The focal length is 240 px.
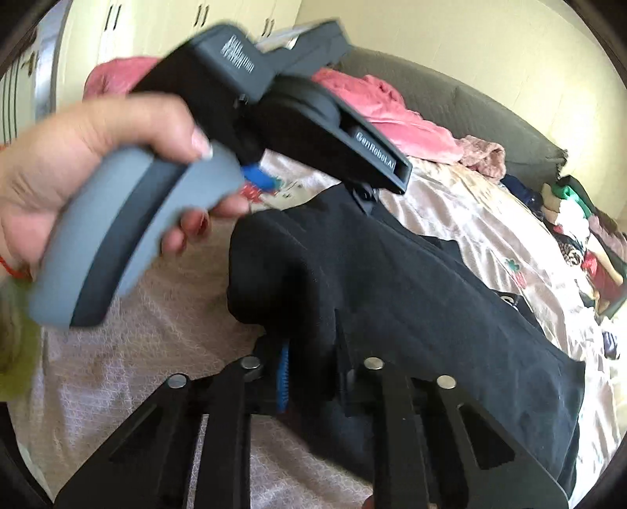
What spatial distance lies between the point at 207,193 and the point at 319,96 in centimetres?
6.8

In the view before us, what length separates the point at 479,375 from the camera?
4.66 inches

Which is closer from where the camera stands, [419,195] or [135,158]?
[135,158]

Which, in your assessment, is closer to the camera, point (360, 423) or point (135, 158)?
point (135, 158)

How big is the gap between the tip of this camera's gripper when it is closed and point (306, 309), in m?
0.027

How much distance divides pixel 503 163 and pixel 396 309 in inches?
65.99

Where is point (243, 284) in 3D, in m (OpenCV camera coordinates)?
(-0.034, 0.014, 0.118)

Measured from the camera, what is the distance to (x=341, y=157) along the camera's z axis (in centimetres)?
10.2

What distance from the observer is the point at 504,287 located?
24.6 centimetres

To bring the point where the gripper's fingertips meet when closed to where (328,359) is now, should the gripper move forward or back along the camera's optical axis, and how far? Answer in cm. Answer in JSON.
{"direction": "back", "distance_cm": 3.6}

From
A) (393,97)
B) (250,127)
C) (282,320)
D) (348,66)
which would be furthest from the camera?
(348,66)

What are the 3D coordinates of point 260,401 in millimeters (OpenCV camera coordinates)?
(-16, 44, 62)

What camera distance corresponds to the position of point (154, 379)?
93mm

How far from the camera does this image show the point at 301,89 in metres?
0.076

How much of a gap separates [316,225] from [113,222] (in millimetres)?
139

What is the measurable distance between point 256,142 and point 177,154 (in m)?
0.038

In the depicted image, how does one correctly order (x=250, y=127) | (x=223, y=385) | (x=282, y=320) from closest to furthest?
(x=223, y=385), (x=250, y=127), (x=282, y=320)

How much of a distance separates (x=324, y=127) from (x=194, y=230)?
72 millimetres

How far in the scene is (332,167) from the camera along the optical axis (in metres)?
0.113

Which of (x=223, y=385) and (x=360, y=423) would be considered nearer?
(x=223, y=385)

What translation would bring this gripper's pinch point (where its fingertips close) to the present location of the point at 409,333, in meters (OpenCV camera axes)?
(0.058, 0.010, 0.003)

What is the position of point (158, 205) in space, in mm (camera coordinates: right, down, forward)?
(-64, -21, 84)

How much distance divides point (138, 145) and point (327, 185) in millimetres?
238

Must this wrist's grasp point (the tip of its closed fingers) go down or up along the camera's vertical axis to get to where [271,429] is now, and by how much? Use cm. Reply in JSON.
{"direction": "down", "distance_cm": 4.4}

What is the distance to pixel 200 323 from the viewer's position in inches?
4.89

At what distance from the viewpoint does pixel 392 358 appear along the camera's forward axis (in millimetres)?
119

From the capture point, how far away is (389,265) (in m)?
0.169
